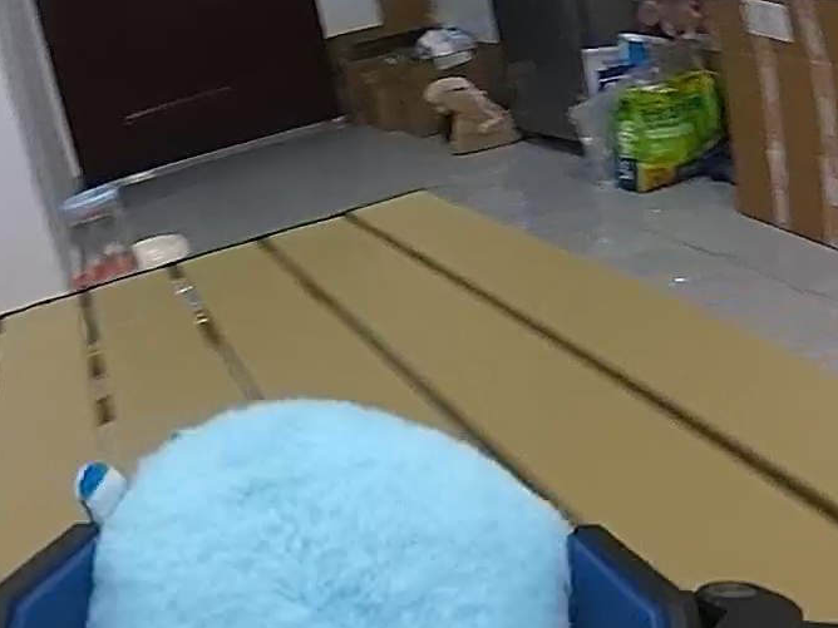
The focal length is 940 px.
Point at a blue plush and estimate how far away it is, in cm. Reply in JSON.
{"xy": [324, 621], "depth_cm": 10.9}
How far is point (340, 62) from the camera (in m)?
3.919
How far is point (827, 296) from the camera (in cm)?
145.0
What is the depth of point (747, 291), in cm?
154.6
